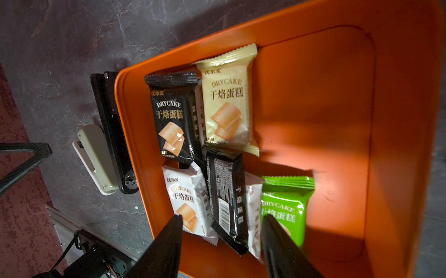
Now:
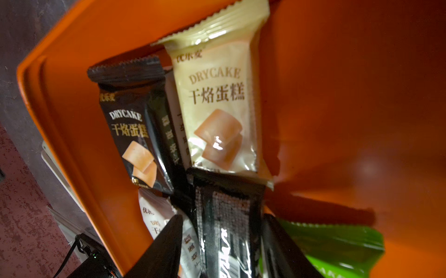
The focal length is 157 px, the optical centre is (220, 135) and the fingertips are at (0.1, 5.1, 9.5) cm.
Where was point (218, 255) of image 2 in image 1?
[218, 201]
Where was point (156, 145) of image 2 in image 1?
[187, 123]
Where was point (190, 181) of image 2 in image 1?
[204, 153]
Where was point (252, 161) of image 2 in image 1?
[246, 136]
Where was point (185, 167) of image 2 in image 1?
[201, 143]
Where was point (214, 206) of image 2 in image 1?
[215, 167]
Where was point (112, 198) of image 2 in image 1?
[148, 170]
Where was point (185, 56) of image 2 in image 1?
[210, 71]
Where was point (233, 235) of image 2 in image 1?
[225, 186]
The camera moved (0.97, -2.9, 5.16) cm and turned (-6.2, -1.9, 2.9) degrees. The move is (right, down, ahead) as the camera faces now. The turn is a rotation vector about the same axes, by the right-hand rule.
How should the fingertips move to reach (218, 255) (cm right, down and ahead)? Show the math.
Match in image 1: (218, 201)
Lens distortion: small
With the camera's turn undone = (218, 201) rotated by (6.2, 1.9, -2.9) degrees = (226, 182)
Parallax in y = 182 - 255 = -73 px
Pixels from centre = 182 - 135 = 47 px
Depth = (focal length × move down - pixels from centre × move ahead) / parallax = (157 × (-2.9) - 47 × 5.16) / (-73) = (-455.3 - 242.52) / (-73) = -697.82 / (-73) = 9.6 cm
Right of the camera ≈ -0.1 cm
Down from the camera ≈ 6.8 cm
Offset = (right, down, depth) - fingertips = (-0.1, 6.8, 9.6) - (0.1, 5.1, 9.5) = (-0.2, 1.7, 0.1) cm
If I closed now, would that point be between the fingertips? maybe
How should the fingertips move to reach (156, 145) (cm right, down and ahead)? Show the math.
Match in image 1: (187, 123)
Lens distortion: small
With the camera's turn undone = (187, 123) rotated by (6.2, 1.9, -2.9) degrees = (191, 107)
Parallax in y = 107 - 145 = -38 px
Pixels from centre = 107 - 135 = -28 px
Depth = (focal length × move down - pixels from centre × move ahead) / parallax = (157 × (-2.9) - (-28) × 5.16) / (-38) = (-455.3 - (-144.48)) / (-38) = -310.82 / (-38) = 8.2 cm
Right of the camera = (x - centre x) × depth / focal length = (156 - 220) × 8.2 / 157 = -3.3 cm
Down from the camera = (y - centre y) × depth / focal length = (145 - 135) × 8.2 / 157 = 0.5 cm
Offset = (right, down, depth) - fingertips = (-3.3, 0.5, 8.2) - (0.1, 5.1, 9.5) = (-3.4, -4.6, -1.3) cm
If I closed now, would that point be between the fingertips? no
